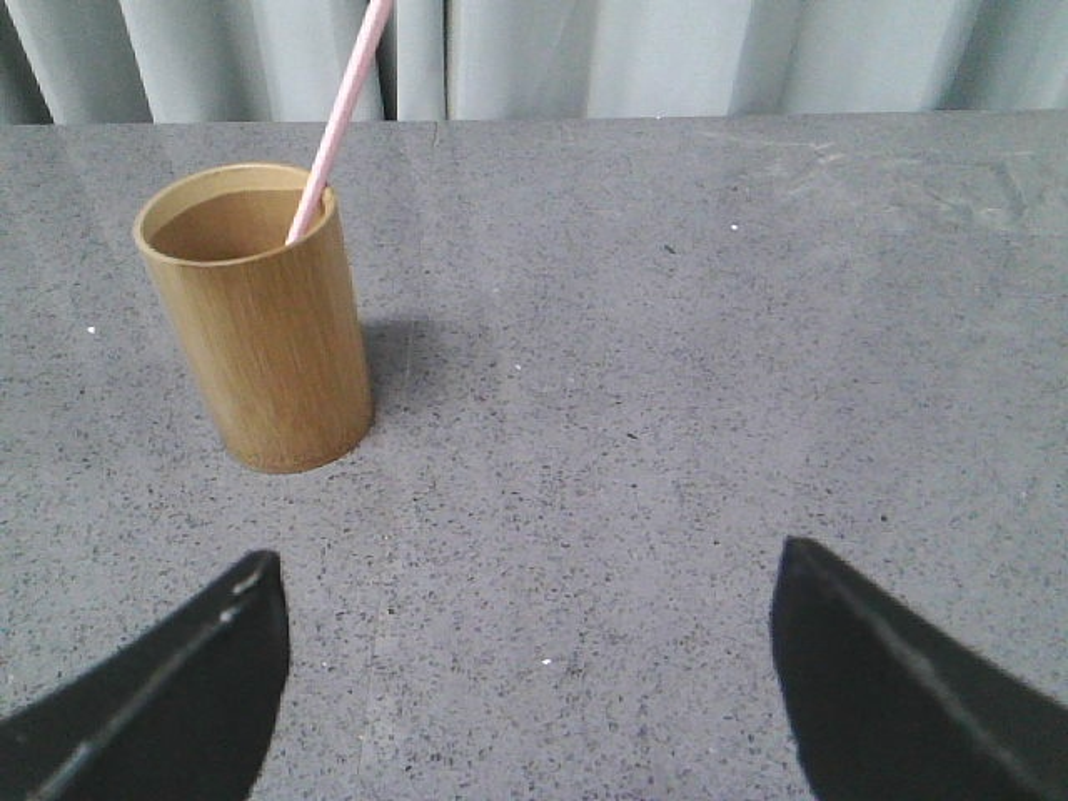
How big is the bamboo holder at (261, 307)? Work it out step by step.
True size ≈ 14.5 cm
Edges: (214, 169), (337, 456)
Size in pixels = √((337 − 214)² + (456 − 169)²) = 312 px
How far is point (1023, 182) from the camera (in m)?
0.61
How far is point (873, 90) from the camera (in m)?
0.71
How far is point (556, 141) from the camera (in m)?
0.66
